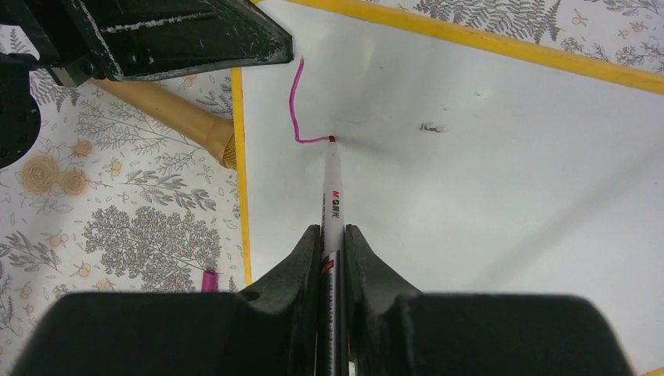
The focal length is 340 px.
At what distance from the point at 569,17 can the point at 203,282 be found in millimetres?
486

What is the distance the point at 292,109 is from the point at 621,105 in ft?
0.479

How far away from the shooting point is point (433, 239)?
0.742ft

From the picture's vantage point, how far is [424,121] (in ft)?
0.543

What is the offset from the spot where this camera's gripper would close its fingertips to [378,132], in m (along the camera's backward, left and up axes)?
(-0.027, -0.023, 0.049)

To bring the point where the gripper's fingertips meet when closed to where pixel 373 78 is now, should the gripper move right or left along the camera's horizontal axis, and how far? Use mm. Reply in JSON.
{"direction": "right", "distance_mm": 18}

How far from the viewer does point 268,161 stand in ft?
0.679

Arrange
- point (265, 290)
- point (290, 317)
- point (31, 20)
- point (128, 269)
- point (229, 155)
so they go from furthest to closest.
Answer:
point (128, 269) > point (229, 155) > point (31, 20) > point (265, 290) > point (290, 317)

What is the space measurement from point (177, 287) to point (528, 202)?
0.341m

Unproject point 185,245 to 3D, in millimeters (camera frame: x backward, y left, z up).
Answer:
(-364, 161, -58)

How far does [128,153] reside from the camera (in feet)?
1.225

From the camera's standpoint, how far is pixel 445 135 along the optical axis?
0.553ft

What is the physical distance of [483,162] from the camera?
175mm

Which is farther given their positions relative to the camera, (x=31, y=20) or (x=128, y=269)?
(x=128, y=269)

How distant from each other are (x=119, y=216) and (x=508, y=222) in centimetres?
38.0

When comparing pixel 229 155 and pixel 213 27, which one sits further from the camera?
pixel 229 155

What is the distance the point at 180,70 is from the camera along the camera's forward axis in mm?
158

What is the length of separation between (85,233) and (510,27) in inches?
20.38

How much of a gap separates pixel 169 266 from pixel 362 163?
0.276 m

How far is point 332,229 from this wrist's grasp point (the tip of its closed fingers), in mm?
11

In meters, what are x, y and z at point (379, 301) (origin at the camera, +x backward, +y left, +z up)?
(-0.070, -0.009, -0.023)

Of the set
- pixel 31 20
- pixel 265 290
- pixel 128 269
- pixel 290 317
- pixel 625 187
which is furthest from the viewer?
pixel 128 269

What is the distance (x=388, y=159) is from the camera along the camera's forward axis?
18.7 centimetres

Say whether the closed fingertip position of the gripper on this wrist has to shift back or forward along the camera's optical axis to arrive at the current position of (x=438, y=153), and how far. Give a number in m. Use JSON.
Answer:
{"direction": "forward", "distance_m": 0.028}

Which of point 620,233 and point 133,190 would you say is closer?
point 620,233

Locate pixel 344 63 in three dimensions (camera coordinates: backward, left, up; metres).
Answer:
(-0.154, -0.004, 0.059)

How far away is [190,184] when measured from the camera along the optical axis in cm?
36.8
